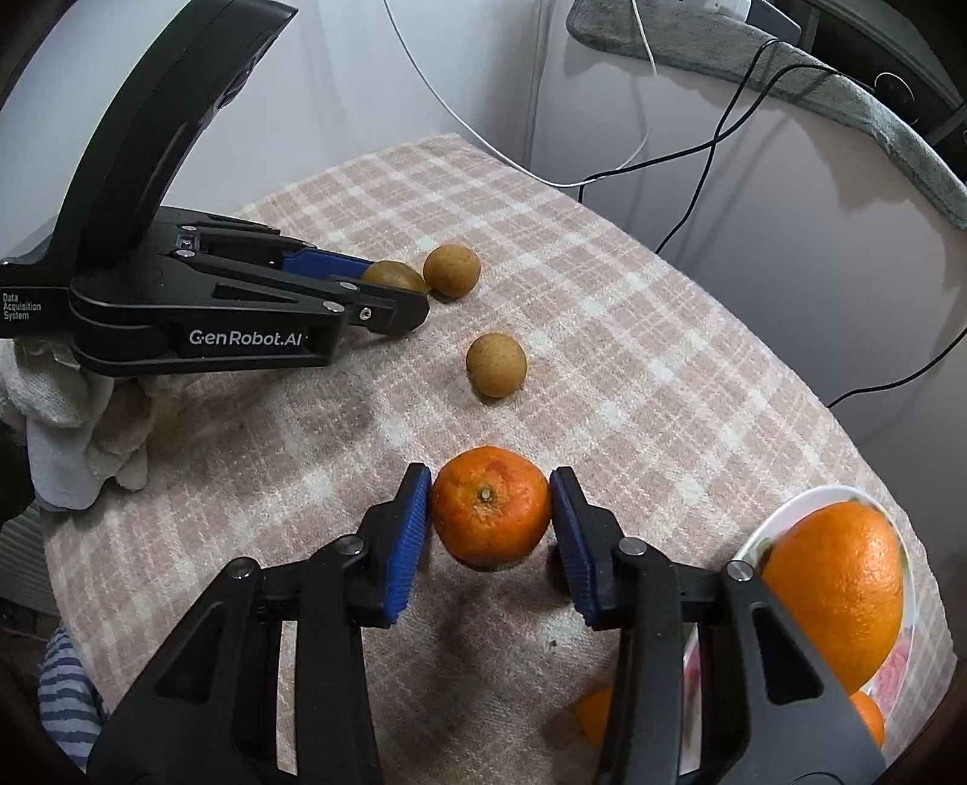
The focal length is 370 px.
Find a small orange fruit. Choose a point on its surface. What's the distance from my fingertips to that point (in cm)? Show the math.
Where the fingertips would meet: at (490, 483), depth ≈ 12.9 cm
Small orange fruit: at (491, 497), depth ≈ 10.3 cm
Ahead = object depth - fingertip depth = 10.3 - 12.9 = -2.6 cm
Right of the fingertips ≈ 0.0 cm
Down from the fingertips ≈ -0.3 cm
Distance = sqrt(ahead^2 + right^2 + down^2) = sqrt((-2.6)^2 + 0.0^2 + (-0.3)^2) = 2.6 cm
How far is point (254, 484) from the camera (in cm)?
12.7
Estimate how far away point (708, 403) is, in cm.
16.0
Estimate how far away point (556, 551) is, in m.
0.124
